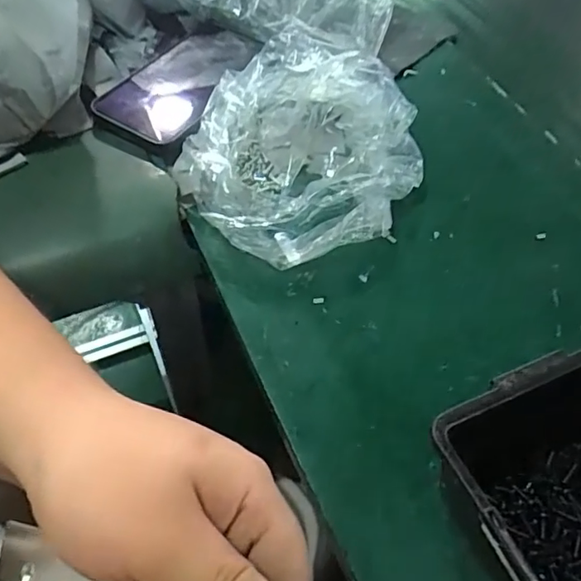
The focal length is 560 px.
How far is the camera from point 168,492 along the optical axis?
0.627 feet

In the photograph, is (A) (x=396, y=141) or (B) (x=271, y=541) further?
(A) (x=396, y=141)

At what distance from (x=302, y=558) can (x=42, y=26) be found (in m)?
0.36

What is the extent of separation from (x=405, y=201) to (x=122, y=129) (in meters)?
0.20

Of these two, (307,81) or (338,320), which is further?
(307,81)

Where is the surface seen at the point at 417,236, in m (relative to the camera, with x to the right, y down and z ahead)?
(0.083, -0.035, 0.364)

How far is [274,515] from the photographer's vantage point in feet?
0.68

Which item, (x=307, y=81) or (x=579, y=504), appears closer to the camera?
(x=579, y=504)

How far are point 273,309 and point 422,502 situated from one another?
13.2 centimetres

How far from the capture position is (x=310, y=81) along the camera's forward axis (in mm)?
379

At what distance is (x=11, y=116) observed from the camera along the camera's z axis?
0.36m

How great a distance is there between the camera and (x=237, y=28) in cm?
46.1

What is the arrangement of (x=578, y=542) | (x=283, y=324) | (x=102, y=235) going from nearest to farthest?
1. (x=578, y=542)
2. (x=283, y=324)
3. (x=102, y=235)

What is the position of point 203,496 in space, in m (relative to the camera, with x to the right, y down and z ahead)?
(-0.031, 0.072, 0.195)

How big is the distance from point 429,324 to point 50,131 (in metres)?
0.28

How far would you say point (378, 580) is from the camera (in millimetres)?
248

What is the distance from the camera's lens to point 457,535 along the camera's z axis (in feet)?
0.87

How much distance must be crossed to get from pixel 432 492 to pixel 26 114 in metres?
0.34

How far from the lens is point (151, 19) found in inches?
18.59

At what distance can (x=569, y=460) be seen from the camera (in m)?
0.27

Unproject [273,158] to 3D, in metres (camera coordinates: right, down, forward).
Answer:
(-0.012, -0.093, 0.395)

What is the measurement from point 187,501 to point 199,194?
203mm

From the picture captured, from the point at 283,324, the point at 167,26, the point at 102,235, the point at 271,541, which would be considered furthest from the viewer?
the point at 167,26
